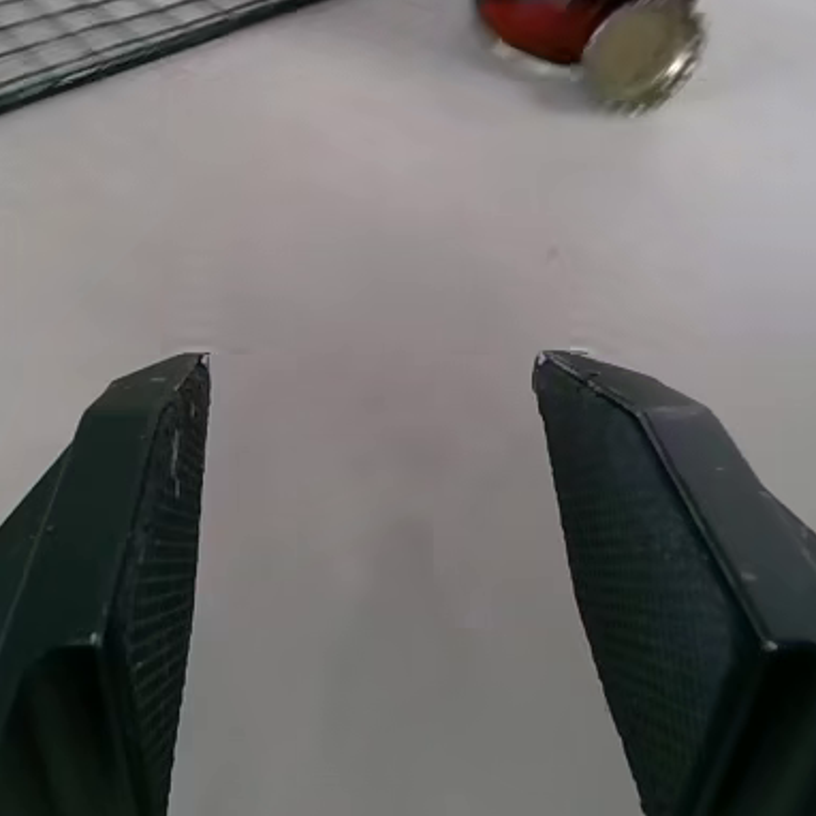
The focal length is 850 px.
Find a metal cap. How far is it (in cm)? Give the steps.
Pixel: (641, 54)
Edges: (598, 98), (688, 7)
Span in the image = √((688 − 598)² + (98 − 7)²) = 128 px
Physical span ≈ 2.9 cm
Depth = focal length × physical span / span in the image = 850 × 2.9 / 128 = 19.3 cm
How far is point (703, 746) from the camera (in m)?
0.062
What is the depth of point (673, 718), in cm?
6.6
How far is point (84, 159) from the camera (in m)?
0.174
